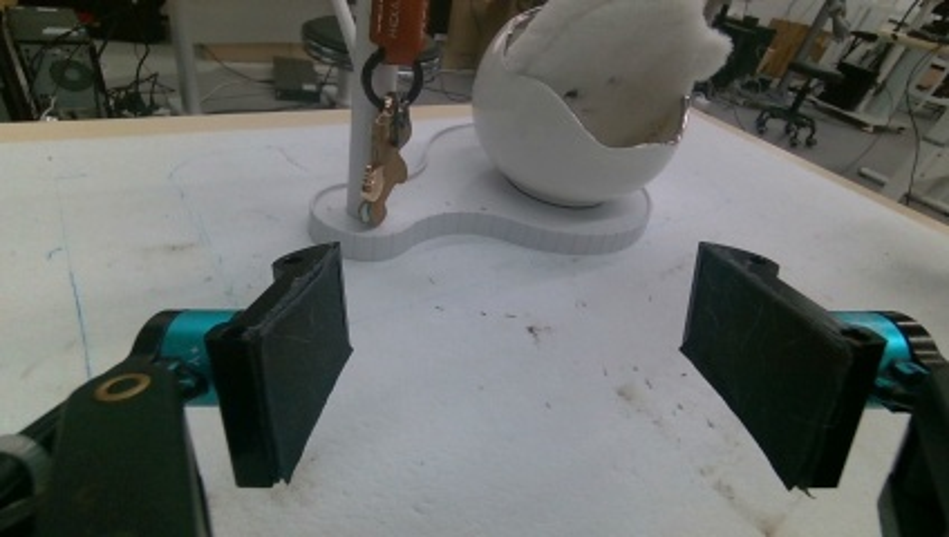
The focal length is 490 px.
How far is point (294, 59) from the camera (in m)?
2.150
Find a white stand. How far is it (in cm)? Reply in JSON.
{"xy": [459, 200], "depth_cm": 30.4}
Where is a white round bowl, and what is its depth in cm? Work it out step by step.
Pixel: (574, 173)
Endpoints: (477, 72), (656, 173)
Span in the image = √((656 - 477)² + (173 - 72)²) = 206 px
Actual span ≈ 12.5 cm
Distance from the camera = focal length · actual span / span in the image = 490 · 12.5 / 206 = 29.7 cm
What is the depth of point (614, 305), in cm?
27.1
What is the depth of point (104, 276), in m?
0.213
